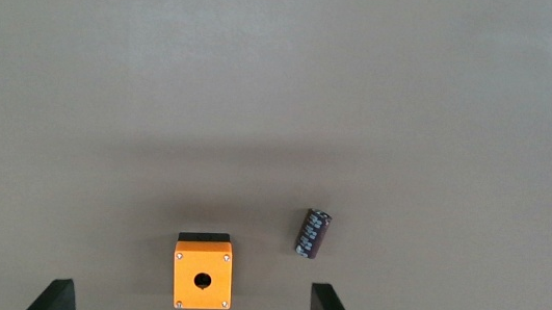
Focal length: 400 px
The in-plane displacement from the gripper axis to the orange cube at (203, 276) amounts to 0.01 metres to the left and 0.15 metres down.
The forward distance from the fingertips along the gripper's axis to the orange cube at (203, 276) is 0.35 metres.
